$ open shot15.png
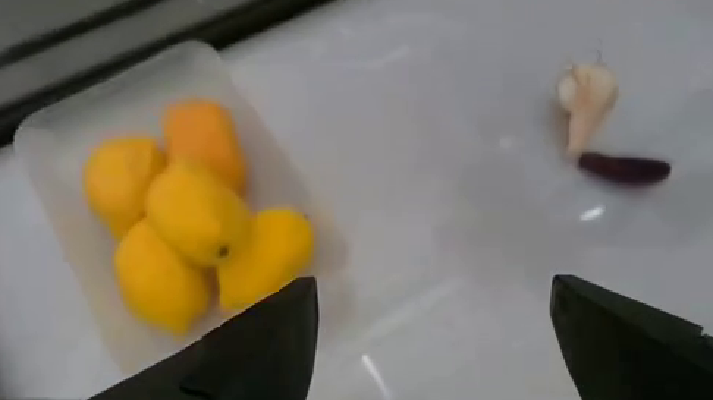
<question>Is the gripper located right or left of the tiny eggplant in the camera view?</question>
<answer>left</answer>
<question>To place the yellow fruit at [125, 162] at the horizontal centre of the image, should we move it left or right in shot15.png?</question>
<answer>right</answer>
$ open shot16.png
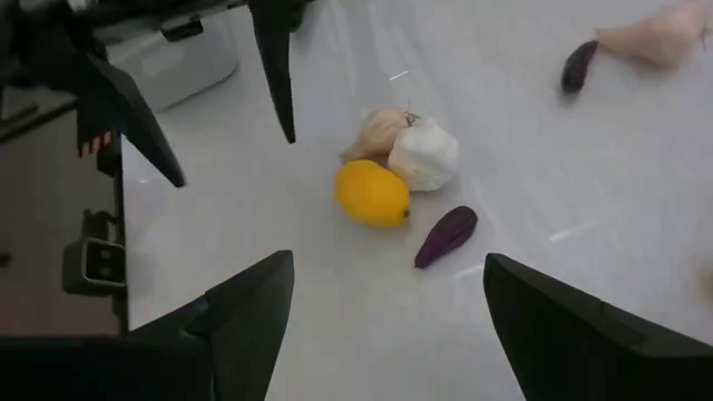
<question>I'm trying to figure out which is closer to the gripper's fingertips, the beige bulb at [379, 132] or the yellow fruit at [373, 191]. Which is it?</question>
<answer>yellow fruit</answer>
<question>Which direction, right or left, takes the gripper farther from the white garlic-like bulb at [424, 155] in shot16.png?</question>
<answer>left</answer>
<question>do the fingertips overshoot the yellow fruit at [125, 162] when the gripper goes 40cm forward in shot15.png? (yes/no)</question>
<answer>Yes</answer>
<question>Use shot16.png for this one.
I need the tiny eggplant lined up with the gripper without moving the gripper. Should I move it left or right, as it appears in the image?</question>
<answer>left</answer>
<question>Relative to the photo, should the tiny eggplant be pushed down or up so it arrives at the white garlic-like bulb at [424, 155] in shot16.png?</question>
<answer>up</answer>
